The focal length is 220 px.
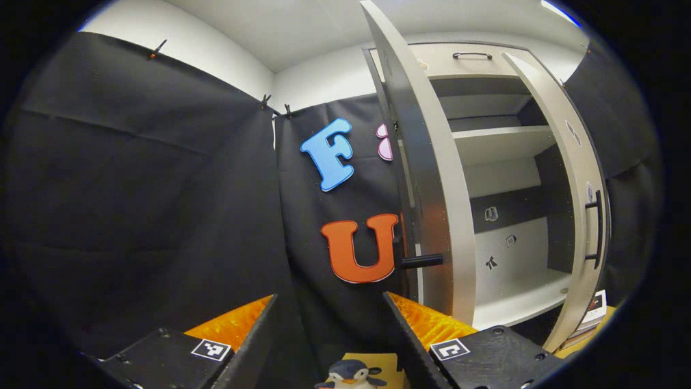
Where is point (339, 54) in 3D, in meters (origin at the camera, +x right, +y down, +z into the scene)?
(-0.025, -1.244, 1.385)

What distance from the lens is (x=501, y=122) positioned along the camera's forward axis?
538mm

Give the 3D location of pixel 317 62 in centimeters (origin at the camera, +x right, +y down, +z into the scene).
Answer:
(-20.4, -117.7, 141.8)

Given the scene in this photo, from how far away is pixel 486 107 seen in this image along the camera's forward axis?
48.6 centimetres

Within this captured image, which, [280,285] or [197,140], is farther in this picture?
[280,285]

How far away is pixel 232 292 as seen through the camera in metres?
0.582

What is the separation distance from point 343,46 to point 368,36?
227 millimetres

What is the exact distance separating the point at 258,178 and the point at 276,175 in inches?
4.34

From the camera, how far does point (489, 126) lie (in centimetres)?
54.9

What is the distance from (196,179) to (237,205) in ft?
0.615

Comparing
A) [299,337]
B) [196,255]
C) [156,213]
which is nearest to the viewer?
[156,213]

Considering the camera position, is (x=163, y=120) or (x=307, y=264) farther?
(x=307, y=264)

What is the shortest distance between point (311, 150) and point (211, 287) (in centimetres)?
74.4

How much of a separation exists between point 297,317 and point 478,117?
3.570 ft

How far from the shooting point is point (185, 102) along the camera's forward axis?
50.7 cm

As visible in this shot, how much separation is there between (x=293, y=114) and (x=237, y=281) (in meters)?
0.890

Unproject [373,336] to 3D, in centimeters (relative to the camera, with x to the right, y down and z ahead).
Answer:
(13.6, 72.0, 78.4)

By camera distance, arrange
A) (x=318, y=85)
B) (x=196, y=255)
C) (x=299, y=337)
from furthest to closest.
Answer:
(x=318, y=85), (x=299, y=337), (x=196, y=255)

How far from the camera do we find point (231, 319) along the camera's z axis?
0.097 meters

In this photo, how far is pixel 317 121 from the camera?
0.975 m

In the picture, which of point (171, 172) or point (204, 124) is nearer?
point (171, 172)

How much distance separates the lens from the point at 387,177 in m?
0.862

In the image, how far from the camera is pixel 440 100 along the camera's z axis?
0.465 meters
